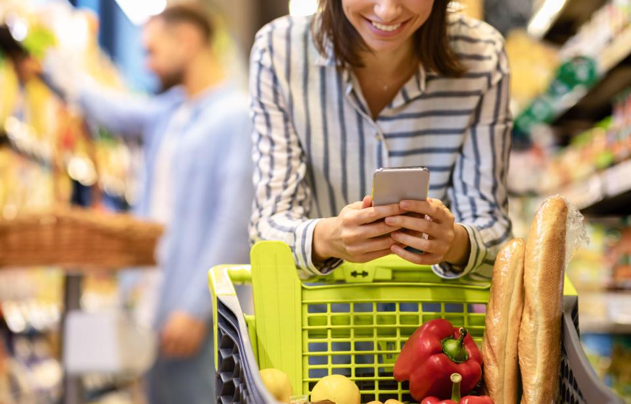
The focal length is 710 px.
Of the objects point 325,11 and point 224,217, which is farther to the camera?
point 224,217

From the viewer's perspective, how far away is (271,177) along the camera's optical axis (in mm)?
1405

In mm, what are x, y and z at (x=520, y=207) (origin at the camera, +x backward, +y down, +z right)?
(-4715, 39, 1357)

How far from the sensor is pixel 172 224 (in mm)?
4070

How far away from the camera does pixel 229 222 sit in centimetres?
357

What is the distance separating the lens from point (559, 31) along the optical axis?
16.0 ft

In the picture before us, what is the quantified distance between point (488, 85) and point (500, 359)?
0.60 metres

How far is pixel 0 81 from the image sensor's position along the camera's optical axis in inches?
117

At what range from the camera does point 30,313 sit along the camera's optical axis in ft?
11.1

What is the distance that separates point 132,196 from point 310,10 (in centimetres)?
210

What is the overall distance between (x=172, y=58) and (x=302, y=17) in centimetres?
320

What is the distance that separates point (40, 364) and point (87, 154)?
1.29 m

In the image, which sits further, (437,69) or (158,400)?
(158,400)

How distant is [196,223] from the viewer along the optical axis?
3.90 meters

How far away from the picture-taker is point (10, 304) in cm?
322

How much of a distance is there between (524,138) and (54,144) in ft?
10.3

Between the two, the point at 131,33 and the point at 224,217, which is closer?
the point at 224,217

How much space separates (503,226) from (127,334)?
185 centimetres

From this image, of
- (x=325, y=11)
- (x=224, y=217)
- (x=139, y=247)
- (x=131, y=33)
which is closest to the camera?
(x=325, y=11)

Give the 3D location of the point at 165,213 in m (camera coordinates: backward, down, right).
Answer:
(-4.29, 0.07, -0.90)

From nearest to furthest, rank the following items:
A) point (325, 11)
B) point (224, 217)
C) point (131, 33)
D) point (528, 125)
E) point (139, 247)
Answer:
point (325, 11), point (139, 247), point (224, 217), point (528, 125), point (131, 33)

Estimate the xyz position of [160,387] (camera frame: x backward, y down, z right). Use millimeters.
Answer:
(-3832, 999, -837)

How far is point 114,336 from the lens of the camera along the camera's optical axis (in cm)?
270
